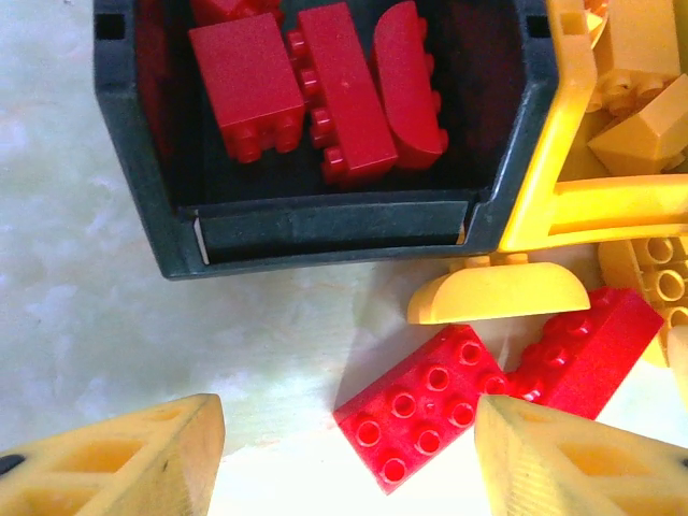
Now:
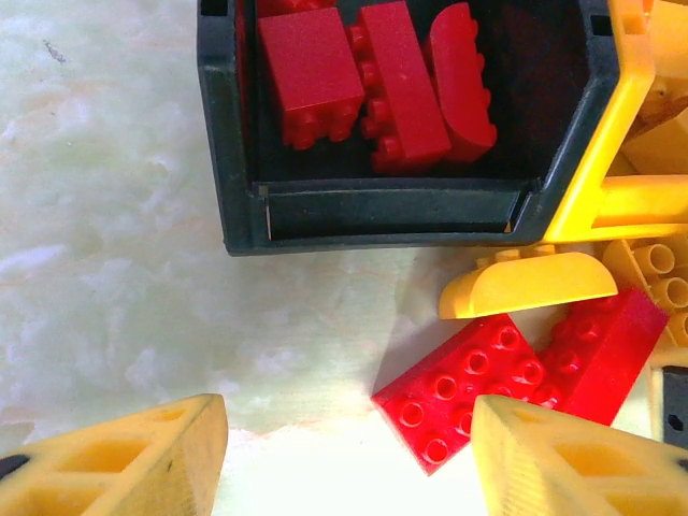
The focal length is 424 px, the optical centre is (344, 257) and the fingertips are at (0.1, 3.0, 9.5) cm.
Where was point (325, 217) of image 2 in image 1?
[262, 238]
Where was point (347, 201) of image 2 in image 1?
[284, 221]
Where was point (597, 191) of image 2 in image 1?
[549, 198]
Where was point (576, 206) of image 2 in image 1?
[529, 215]
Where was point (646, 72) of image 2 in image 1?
[587, 74]
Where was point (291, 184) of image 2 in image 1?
[221, 206]
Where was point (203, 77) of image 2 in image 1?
[104, 106]
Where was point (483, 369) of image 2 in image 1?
[443, 385]
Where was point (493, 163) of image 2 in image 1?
[447, 170]
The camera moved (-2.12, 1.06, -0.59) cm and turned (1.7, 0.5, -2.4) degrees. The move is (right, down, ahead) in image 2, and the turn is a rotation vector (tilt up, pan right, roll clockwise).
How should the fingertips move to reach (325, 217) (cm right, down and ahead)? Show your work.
Same point in image 1: (262, 238)
Lens distortion: small
With the camera's turn undone = (262, 238) rotated by (-1.7, -0.5, 2.4) degrees = (259, 247)
Parallax in x = 259 - 325 = -66 px
Pixels from centre = 259 - 344 = -85 px
Depth = (focal length * move right - pixels from centre * move ahead) / parallax = (424 * (-2.12) - (-85) * (-0.59)) / (-66) = (-898.88 - 50.15) / (-66) = -949.03 / (-66) = 14.4 cm
Right of the camera = (x - centre x) * depth / focal length = (325 - 344) * 14.4 / 424 = -0.6 cm
Down from the camera = (y - centre y) * depth / focal length = (217 - 257) * 14.4 / 424 = -1.4 cm
Offset = (right, down, depth) - fingertips = (-0.6, -1.4, 14.4) - (0.1, 3.0, 9.5) = (-0.7, -4.4, 4.9) cm
Between the fingers? no
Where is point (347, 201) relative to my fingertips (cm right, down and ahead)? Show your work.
Same point in image 1: (284, 221)
Lens distortion: small
With the camera's turn undone = (284, 221) rotated by (-1.7, -0.5, 2.4) degrees = (282, 231)
Parallax in x = 282 - 347 = -65 px
Pixels from centre = 282 - 344 = -62 px
Depth = (focal length * move right - pixels from centre * move ahead) / parallax = (424 * (-2.12) - (-62) * (-0.59)) / (-65) = (-898.88 - 36.58) / (-65) = -935.46 / (-65) = 14.4 cm
Right of the camera = (x - centre x) * depth / focal length = (347 - 344) * 14.4 / 424 = 0.1 cm
Down from the camera = (y - centre y) * depth / focal length = (201 - 257) * 14.4 / 424 = -1.9 cm
Offset = (right, down, depth) - fingertips = (0.1, -1.9, 14.4) - (0.1, 3.0, 9.5) = (0.0, -4.9, 4.9) cm
Between the fingers? no
